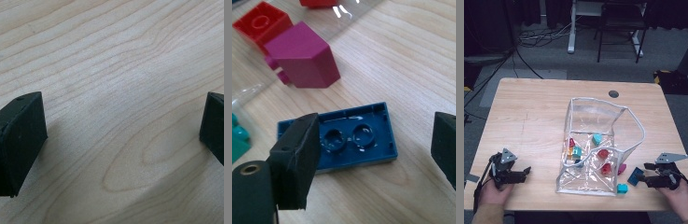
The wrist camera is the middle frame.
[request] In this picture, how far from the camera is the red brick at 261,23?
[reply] ~0.153 metres.
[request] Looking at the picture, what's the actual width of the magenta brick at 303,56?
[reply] ~0.043 metres.
